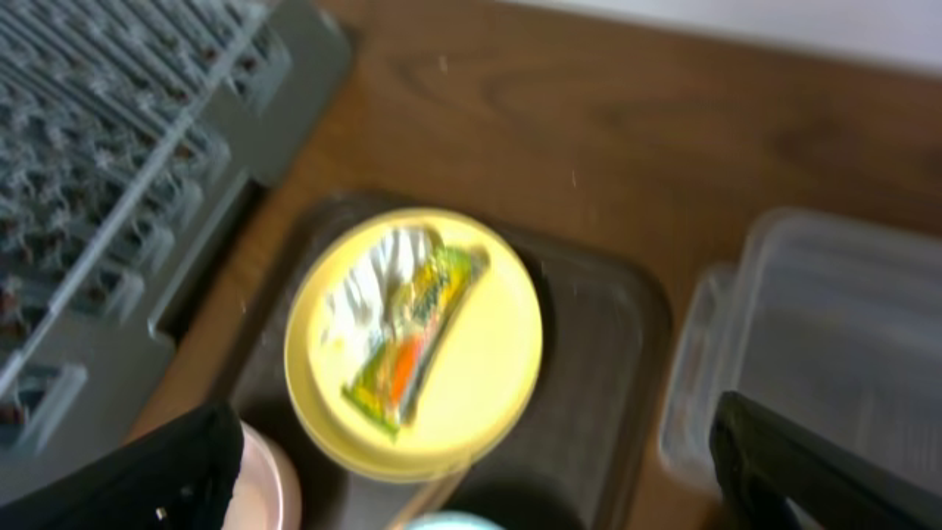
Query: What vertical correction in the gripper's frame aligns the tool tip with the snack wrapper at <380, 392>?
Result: It's 15.1 centimetres down.
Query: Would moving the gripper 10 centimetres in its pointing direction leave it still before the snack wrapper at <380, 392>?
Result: yes
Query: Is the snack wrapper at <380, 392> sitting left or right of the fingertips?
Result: Going by the photo, left.
